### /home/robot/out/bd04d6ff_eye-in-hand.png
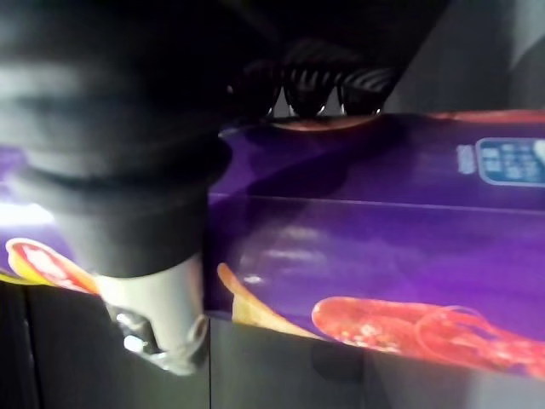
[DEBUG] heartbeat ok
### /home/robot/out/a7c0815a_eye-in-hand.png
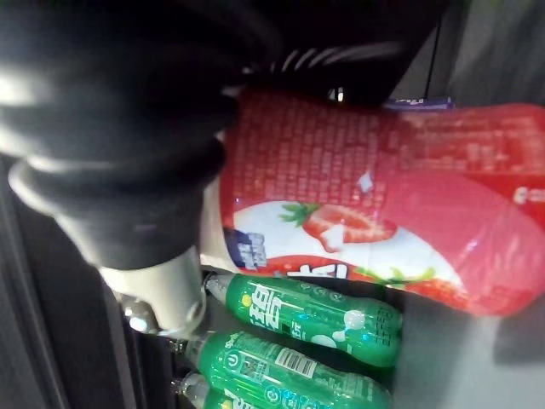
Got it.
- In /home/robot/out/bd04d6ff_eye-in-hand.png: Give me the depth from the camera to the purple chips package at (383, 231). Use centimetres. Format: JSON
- {"value_cm": 6.7}
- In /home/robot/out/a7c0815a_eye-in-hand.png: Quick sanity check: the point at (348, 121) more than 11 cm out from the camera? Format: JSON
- {"value": false}
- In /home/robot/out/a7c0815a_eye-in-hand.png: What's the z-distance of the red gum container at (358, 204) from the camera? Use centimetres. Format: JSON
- {"value_cm": 6.8}
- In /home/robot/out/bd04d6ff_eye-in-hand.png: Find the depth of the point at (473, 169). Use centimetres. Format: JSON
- {"value_cm": 6.8}
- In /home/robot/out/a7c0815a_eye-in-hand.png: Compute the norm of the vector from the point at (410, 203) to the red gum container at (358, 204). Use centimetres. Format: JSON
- {"value_cm": 1.3}
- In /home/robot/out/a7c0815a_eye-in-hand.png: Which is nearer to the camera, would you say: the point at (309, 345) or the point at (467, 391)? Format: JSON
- {"value": "point at (467, 391)"}
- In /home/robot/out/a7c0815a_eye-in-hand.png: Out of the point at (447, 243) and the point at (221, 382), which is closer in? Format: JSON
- {"value": "point at (447, 243)"}
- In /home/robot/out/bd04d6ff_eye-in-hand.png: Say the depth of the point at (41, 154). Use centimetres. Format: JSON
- {"value_cm": 4.7}
